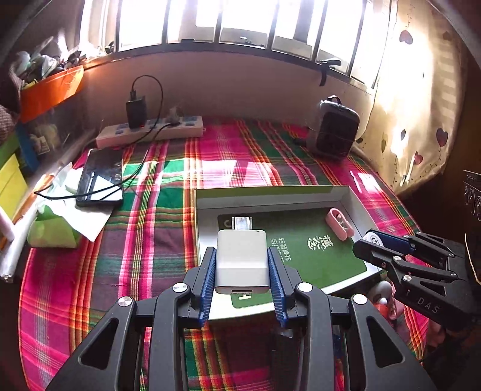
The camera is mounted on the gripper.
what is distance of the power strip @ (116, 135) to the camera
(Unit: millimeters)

321 mm

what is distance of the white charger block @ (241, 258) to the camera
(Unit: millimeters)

109 mm

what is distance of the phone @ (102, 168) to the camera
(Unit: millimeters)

243 mm

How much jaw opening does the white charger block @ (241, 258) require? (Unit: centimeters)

3 cm

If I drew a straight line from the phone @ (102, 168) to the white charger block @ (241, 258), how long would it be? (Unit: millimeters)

282 mm

